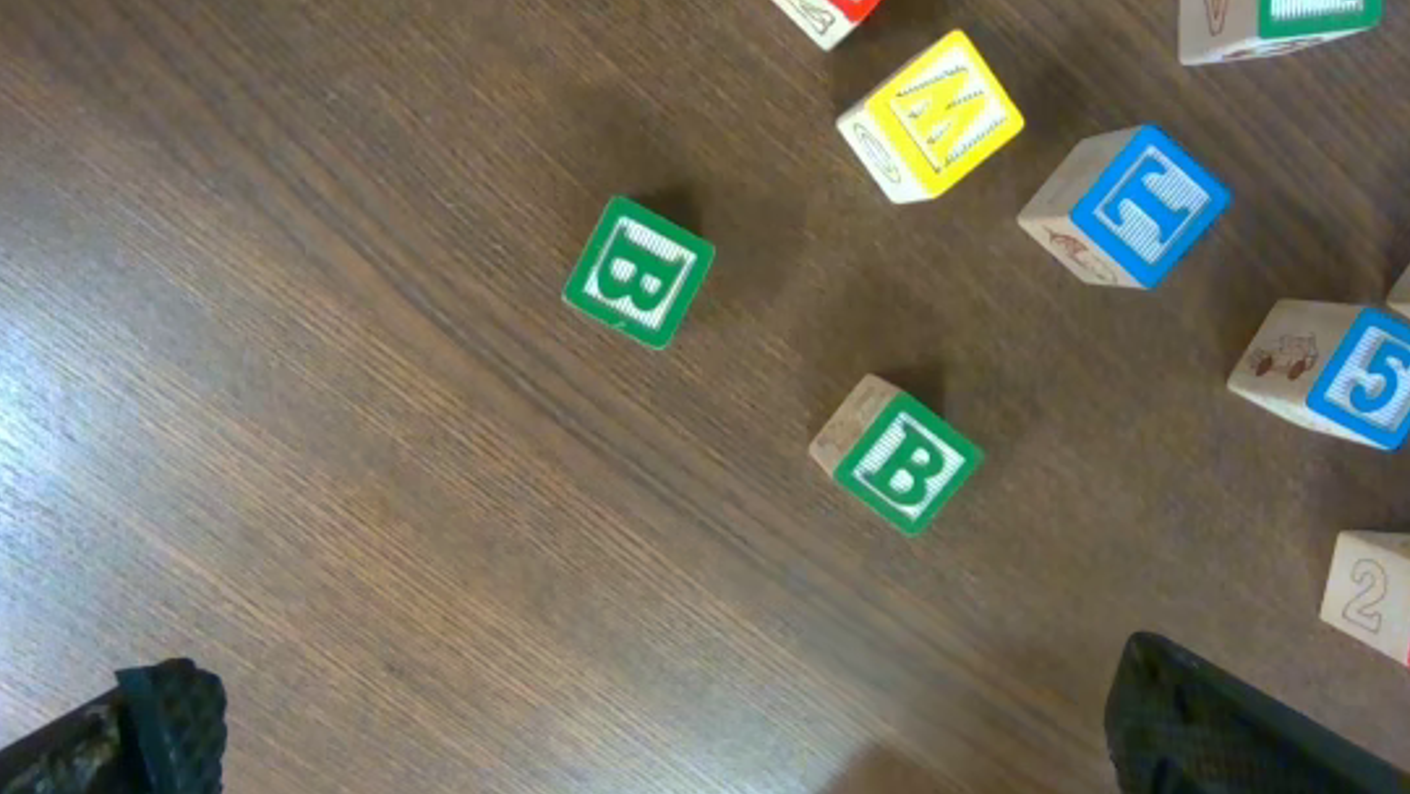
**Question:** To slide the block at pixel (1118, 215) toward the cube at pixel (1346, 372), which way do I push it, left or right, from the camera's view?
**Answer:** right

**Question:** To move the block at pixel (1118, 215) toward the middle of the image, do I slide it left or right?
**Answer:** left

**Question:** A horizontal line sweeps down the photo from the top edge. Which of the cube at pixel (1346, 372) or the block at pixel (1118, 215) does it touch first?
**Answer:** the block

